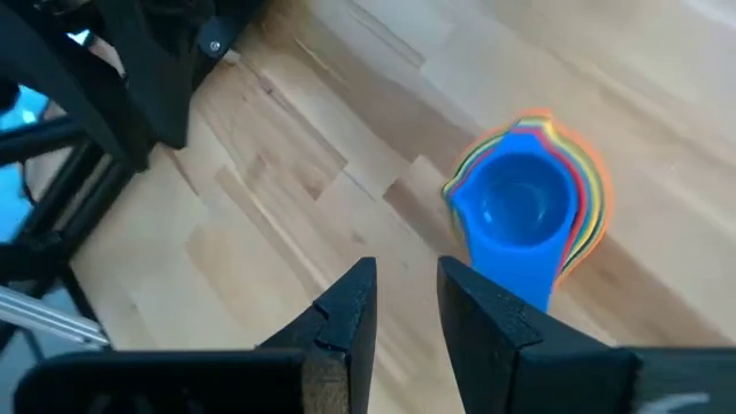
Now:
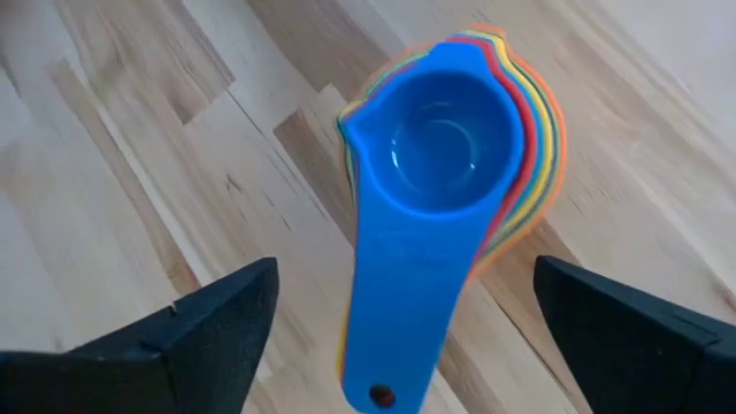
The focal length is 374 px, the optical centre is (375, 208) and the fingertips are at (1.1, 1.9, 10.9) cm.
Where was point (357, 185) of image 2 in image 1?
[466, 236]
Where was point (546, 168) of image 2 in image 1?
[596, 207]
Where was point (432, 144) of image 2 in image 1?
[513, 201]
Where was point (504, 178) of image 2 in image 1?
[567, 220]
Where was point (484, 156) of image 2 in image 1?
[550, 206]
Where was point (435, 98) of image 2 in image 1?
[510, 170]
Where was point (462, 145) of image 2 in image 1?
[534, 199]
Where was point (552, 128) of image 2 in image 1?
[596, 178]
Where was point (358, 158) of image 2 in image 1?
[464, 218]
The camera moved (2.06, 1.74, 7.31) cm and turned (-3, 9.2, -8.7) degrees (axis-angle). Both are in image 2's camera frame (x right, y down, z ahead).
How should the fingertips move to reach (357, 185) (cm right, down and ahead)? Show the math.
In image 1: (466, 236)
Lens distortion: small
Without the rotation = (466, 236) rotated by (3, -9.2, 8.7) degrees = (401, 225)
Parallax in x = 401 - 357 = 44 px
Pixels from centre = 401 - 375 = 26 px
Depth = (focal length * move right - pixels from centre * move ahead) / parallax = (374 * 2.06 - 26 * 7.31) / 44 = (770.44 - 190.06) / 44 = 580.38 / 44 = 13.2 cm
Right of the camera = (x - centre x) * depth / focal length = (357 - 375) * 13.2 / 374 = -0.6 cm
Down from the camera = (y - centre y) * depth / focal length = (185 - 208) * 13.2 / 374 = -0.8 cm
Offset = (right, down, depth) - fingertips = (-0.6, -0.8, 13.2) - (1.1, 1.9, 10.9) = (-1.7, -2.7, 2.3) cm
Between the fingers? no
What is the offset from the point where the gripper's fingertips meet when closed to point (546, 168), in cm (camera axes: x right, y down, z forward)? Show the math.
In image 1: (596, 207)
Lens distortion: small
Without the rotation = (596, 207) rotated by (3, -9.2, 8.7) degrees = (521, 215)
Parallax in y = 215 - 168 = 47 px
Pixels from centre = 215 - 208 = 7 px
Depth = (focal length * move down - pixels from centre * move ahead) / parallax = (374 * 1.74 - 7 * 7.31) / 47 = (650.76 - 51.17) / 47 = 599.59 / 47 = 12.8 cm
Right of the camera = (x - centre x) * depth / focal length = (546 - 375) * 12.8 / 374 = 5.9 cm
Down from the camera = (y - centre y) * depth / focal length = (168 - 208) * 12.8 / 374 = -1.4 cm
Offset = (right, down, depth) - fingertips = (5.9, -1.4, 12.8) - (1.1, 1.9, 10.9) = (4.8, -3.3, 1.9) cm
Between the fingers? no
